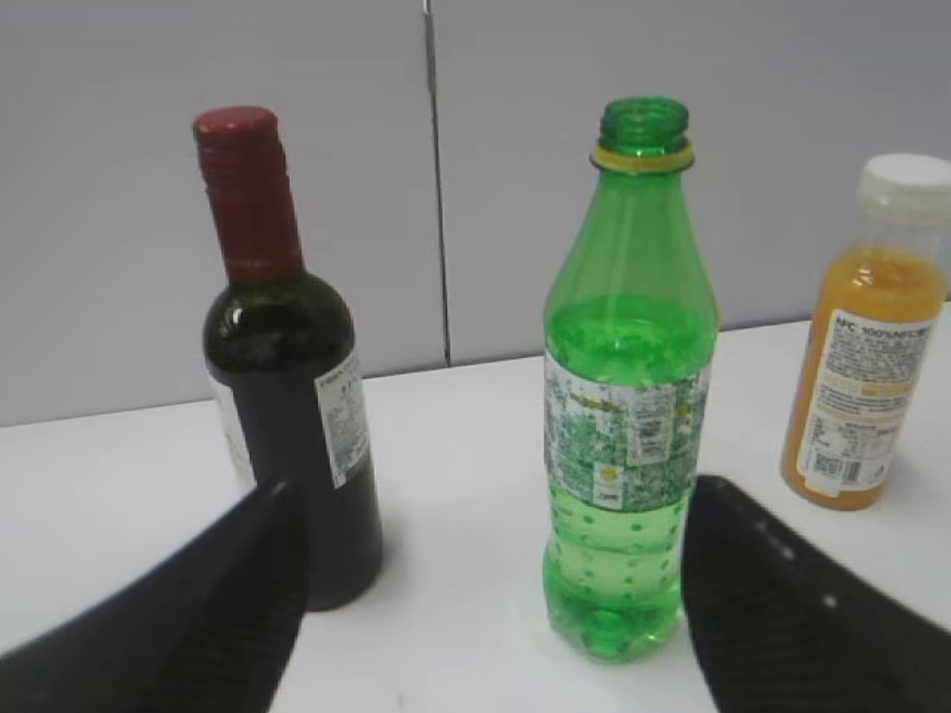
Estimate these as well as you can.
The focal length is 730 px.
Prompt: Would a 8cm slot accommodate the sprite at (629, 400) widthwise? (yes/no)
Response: Yes

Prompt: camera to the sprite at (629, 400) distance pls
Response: Seen from the camera, the sprite at (629, 400) lies at a depth of 23.6cm.

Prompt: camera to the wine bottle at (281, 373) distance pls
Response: The camera depth at the wine bottle at (281, 373) is 27.0cm.

